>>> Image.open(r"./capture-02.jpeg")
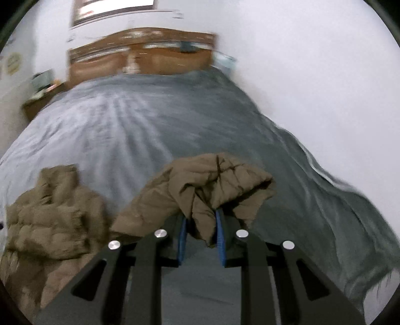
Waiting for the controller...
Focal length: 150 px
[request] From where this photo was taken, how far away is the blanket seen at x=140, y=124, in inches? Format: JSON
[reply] {"result_in": 26.2}
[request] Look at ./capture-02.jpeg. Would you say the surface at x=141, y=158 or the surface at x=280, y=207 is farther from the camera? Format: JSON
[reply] {"result": "surface at x=141, y=158"}
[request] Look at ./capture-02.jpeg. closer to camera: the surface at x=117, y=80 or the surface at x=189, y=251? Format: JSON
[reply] {"result": "surface at x=189, y=251"}
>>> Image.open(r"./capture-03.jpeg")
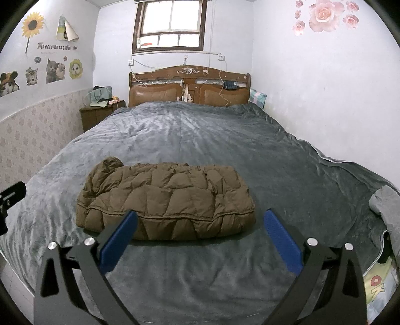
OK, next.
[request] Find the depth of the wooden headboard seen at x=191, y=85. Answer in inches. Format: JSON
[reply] {"result_in": 77.4}
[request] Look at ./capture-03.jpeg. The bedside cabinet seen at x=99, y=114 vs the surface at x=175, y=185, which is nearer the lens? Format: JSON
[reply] {"result": "surface at x=175, y=185"}
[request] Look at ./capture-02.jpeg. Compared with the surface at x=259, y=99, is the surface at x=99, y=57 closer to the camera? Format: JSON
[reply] {"result": false}
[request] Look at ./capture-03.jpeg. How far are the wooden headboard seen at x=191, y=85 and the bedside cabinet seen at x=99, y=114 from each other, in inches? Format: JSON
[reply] {"result_in": 53.1}
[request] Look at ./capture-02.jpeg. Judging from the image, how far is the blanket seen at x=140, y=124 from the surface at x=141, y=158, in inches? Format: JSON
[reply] {"result_in": 9.4}
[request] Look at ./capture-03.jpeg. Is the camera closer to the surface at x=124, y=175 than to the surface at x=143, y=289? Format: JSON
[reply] {"result": false}
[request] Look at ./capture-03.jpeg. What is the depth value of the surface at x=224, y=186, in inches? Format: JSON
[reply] {"result_in": 18.2}
